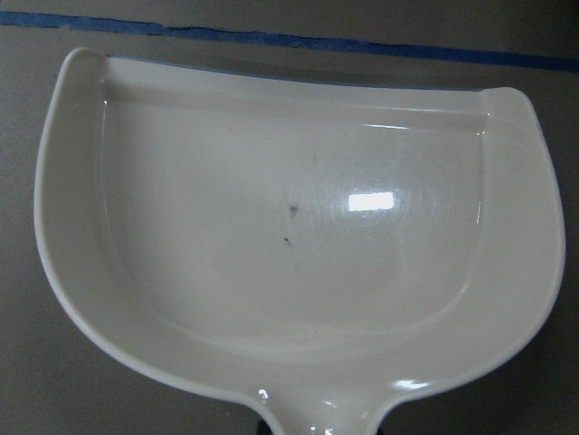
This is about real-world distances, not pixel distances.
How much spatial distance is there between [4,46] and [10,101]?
3.6 cm

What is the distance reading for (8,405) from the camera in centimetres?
20.5

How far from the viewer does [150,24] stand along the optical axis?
0.260 m

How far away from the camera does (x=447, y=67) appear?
0.911ft

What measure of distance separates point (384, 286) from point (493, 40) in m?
0.193

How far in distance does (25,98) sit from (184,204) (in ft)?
0.377

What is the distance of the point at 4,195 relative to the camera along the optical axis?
0.749 feet

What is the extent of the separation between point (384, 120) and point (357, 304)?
110mm

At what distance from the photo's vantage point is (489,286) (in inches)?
8.53

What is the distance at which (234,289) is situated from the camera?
0.713 feet

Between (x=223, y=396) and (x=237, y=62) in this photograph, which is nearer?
(x=223, y=396)

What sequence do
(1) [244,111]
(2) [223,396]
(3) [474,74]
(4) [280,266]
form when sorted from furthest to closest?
(3) [474,74] > (1) [244,111] > (4) [280,266] > (2) [223,396]

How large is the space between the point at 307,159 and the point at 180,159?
2.78 inches

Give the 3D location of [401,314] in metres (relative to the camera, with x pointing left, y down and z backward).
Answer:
(-0.057, 0.049, -0.217)

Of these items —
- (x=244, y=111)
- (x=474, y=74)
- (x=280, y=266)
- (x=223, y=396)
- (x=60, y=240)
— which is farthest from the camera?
(x=474, y=74)

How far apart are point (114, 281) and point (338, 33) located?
0.664 feet

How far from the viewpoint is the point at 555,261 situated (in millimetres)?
210

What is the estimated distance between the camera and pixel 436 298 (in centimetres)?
22.1

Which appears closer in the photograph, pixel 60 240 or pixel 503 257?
pixel 60 240

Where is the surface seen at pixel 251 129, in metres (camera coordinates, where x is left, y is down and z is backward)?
(0.022, -0.052, -0.242)

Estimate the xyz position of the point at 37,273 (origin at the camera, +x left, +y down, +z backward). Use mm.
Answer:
(133, 28, -221)

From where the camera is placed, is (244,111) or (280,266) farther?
(244,111)

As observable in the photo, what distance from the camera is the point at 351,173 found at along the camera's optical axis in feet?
0.793
